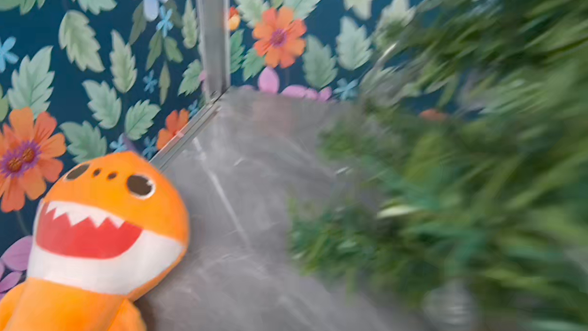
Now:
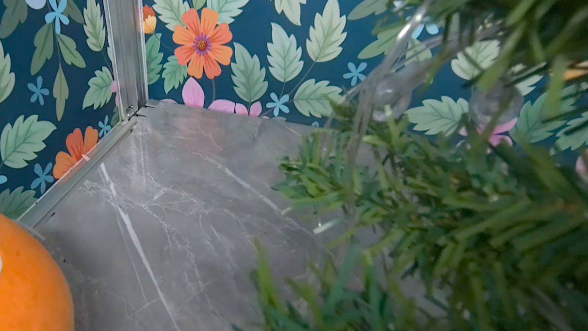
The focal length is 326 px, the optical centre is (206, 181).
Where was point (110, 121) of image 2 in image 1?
[198, 105]
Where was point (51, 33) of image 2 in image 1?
[160, 37]
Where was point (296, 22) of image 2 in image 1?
[365, 16]
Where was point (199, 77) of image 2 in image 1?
[274, 66]
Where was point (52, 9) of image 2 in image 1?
[161, 19]
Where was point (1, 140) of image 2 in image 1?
[126, 118]
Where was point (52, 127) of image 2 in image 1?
[157, 109]
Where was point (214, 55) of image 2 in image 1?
[288, 47]
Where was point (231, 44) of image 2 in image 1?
[304, 37]
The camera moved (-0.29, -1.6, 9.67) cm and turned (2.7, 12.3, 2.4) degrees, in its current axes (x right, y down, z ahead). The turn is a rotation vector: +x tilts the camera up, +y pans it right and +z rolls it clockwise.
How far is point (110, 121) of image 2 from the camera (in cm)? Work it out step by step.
Match in image 1: (198, 105)
Lens distortion: small
Without the rotation = (198, 105) rotated by (-2.7, -12.3, -2.4) degrees = (124, 121)
Disparity in x = 124 − 110 = 14 px
Pixels from centre = 124 − 206 = -82 px
Depth = (focal length × move right − pixels from centre × move ahead) ÷ disparity = (326 × (-0.29) − (-82) × 9.67) ÷ 14 = (-94.54 − (-792.94)) ÷ 14 = 698.4 ÷ 14 = 49.9 cm
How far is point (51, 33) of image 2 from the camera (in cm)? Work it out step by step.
Match in image 1: (160, 37)
Lens distortion: small, but non-square pixels can throw off triangulation
Depth ≈ 36.2 cm
